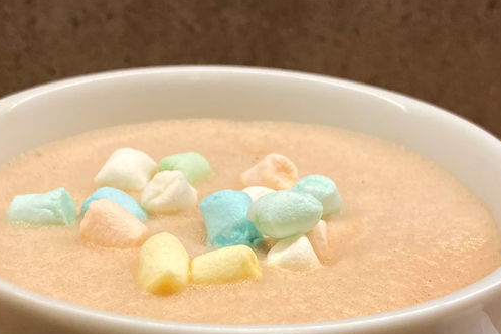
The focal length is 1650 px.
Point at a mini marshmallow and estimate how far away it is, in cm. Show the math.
Pixel: (285, 213)
Edges: (249, 217), (321, 210)
Span in pixels = √((321 - 249)² + (217 - 210)²) = 72 px
Physical span ≈ 1.1 cm
Distance from the camera = focal length · physical span / span in pixels = 1650 · 1.1 / 72 = 25.2 cm
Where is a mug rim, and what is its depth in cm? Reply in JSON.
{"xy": [215, 332], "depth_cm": 20.3}
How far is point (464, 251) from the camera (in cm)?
24.7
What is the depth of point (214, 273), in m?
0.233
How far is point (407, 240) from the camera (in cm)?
24.9
